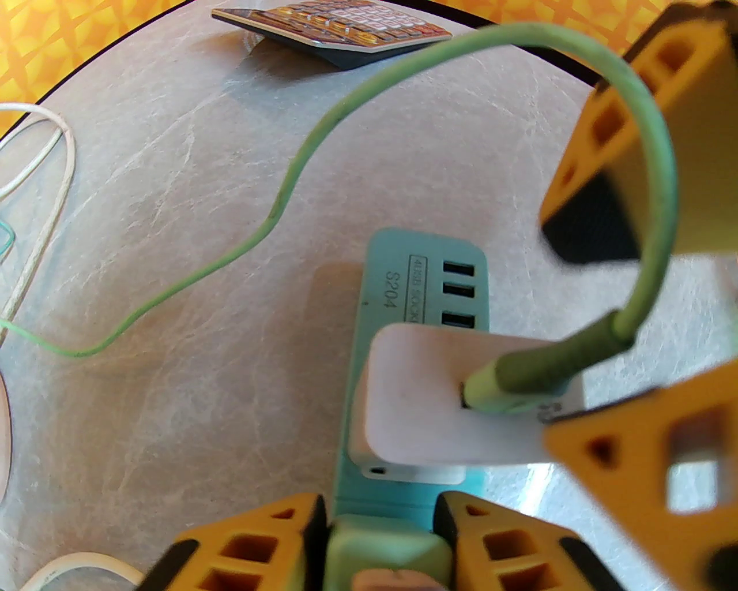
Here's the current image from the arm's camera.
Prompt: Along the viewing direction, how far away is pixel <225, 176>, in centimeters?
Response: 19.4 cm or so.

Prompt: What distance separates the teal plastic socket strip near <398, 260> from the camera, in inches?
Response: Maybe 5.6 in.

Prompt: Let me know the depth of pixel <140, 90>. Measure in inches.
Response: 9.2 in from the camera.

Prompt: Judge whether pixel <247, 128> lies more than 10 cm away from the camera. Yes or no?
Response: Yes

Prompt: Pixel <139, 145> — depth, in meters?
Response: Maybe 0.204 m.

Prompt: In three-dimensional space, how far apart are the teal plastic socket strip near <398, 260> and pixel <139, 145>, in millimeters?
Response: Roughly 197 mm in a straight line.

